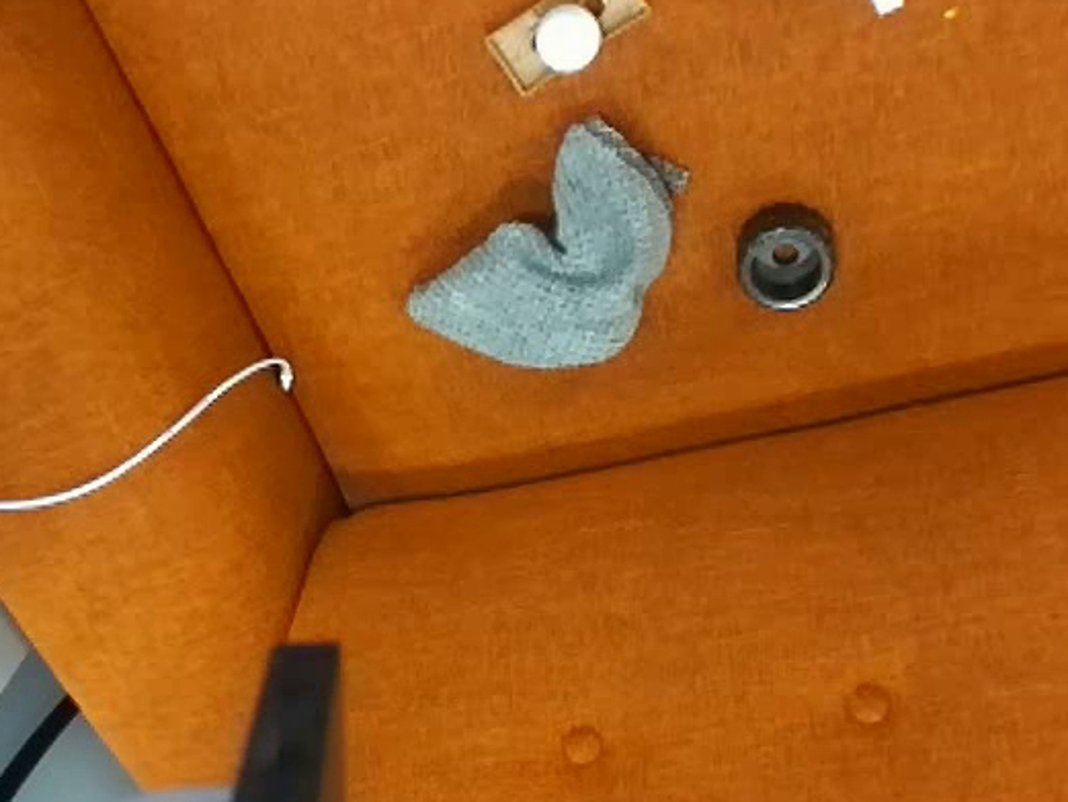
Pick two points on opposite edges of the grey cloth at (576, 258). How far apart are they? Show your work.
Real span ~ 16.5 cm
Edges: (484, 354), (668, 164)
Span in pixels = sqrt((668 - 484)**2 + (354 - 164)**2) = 264 px
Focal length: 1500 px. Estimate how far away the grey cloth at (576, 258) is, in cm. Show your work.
Distance = focal length * real span / span in pixels = 1500 * 16.5 / 264 = 93.8 cm
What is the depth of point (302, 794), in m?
0.126
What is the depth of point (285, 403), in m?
1.116
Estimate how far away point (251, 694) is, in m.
1.096
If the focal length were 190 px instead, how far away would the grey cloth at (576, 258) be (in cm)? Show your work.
Distance = focal length * real span / span in pixels = 190 * 16.5 / 264 = 11.9 cm
